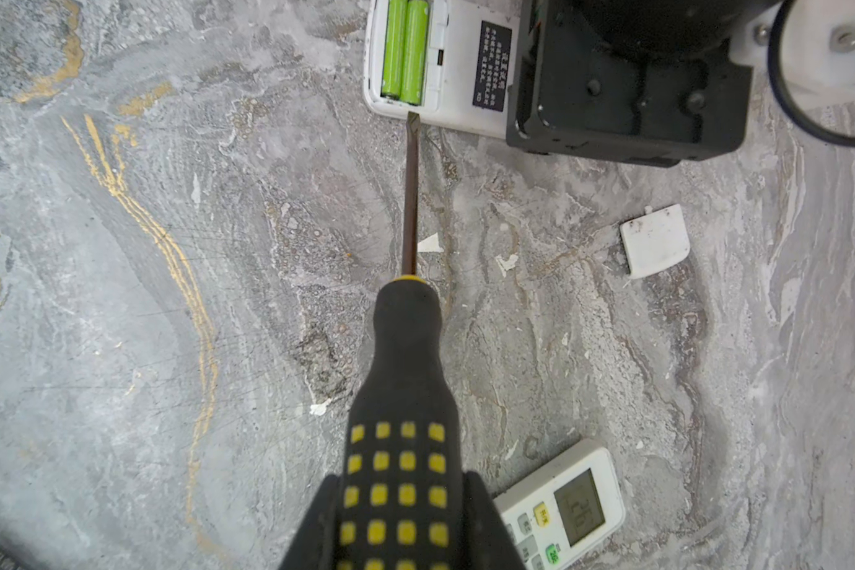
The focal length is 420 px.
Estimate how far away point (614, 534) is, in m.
0.273
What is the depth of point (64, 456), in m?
0.174
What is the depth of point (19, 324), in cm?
16.6
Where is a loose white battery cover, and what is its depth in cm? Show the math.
Location: (656, 239)
Edges: (646, 209), (662, 270)
Apparent span = sqrt((662 - 646)^2 + (270 - 209)^2) = 63 px
Actual span ≈ 3.8 cm
Distance = focal length * actual span / apparent span = 420 * 3.8 / 63 = 25.3 cm
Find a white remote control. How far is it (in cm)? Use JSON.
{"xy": [465, 59], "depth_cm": 19.9}
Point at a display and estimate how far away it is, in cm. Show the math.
Location: (564, 513)
Edges: (572, 480), (588, 534)
Apparent span = sqrt((588 - 572)^2 + (534 - 480)^2) = 56 px
Actual span ≈ 3.4 cm
Distance = focal length * actual span / apparent span = 420 * 3.4 / 56 = 25.5 cm
